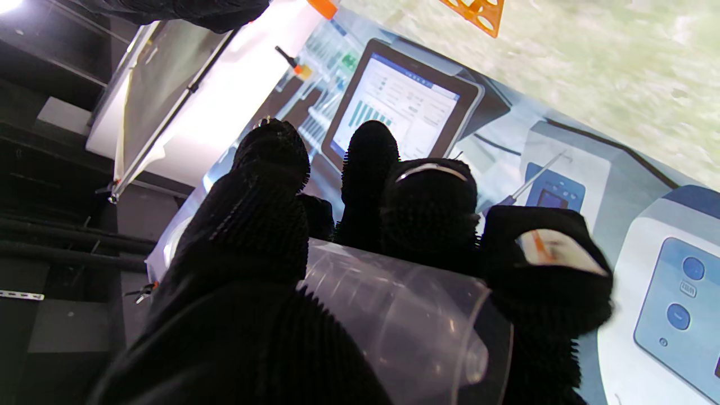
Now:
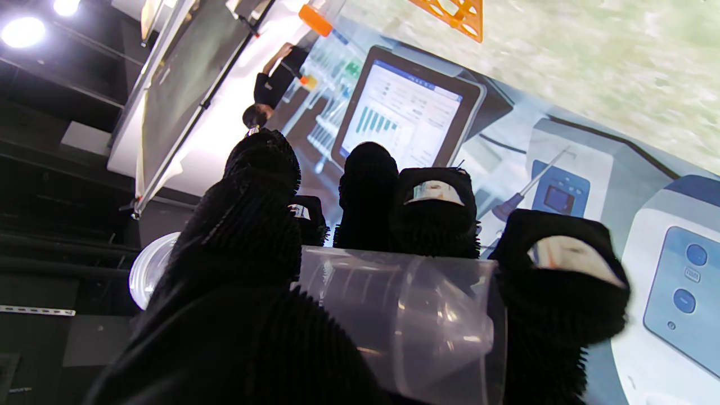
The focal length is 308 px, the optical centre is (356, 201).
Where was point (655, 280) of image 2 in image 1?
[649, 293]
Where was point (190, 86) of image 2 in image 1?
[178, 68]
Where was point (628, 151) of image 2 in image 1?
[626, 158]
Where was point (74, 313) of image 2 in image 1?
[43, 297]
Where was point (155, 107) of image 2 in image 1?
[140, 88]
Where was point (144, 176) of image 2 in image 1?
[124, 159]
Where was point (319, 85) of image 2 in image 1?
[314, 75]
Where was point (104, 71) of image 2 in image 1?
[87, 46]
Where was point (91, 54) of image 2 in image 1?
[74, 27]
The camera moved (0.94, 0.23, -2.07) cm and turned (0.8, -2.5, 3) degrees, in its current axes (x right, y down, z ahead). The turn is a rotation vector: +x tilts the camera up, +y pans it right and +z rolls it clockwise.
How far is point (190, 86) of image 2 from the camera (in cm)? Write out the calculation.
Match in image 1: (178, 68)
Lens distortion: small
Corrected for the turn = (178, 68) rotated by (-0.8, 2.5, -3) degrees = (190, 85)
Disparity in y = 85 − 86 = -1 px, too small to triangulate
Depth ≈ 170.5 cm
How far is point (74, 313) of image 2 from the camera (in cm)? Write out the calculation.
Match in image 1: (43, 297)
Lens distortion: small
Corrected for the turn = (43, 297) rotated by (-0.8, 2.5, -3) degrees = (73, 313)
Disparity in x = 73 − 74 = -1 px, too small to triangulate
Depth ≈ 239.9 cm
